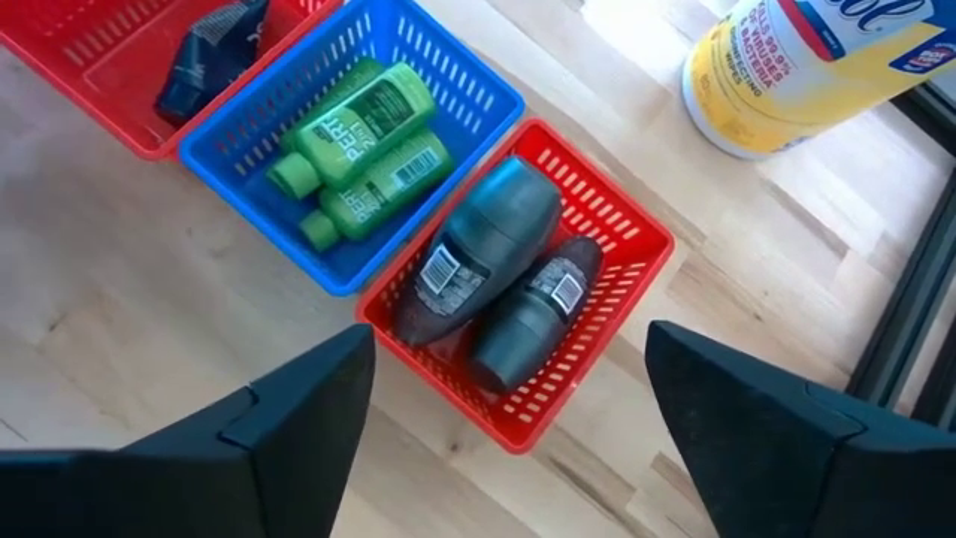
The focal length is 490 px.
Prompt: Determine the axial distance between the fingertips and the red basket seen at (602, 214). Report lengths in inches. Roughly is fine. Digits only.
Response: 8

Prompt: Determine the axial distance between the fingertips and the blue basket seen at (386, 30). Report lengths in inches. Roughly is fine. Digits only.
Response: 9

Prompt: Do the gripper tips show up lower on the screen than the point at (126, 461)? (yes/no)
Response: no

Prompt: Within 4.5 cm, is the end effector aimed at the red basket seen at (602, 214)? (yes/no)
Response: no

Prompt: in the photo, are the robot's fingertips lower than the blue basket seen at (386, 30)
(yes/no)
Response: yes

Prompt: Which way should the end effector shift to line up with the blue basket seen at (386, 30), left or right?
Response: left

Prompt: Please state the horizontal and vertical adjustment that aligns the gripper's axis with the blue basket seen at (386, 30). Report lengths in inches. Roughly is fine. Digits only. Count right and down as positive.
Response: -3, -3

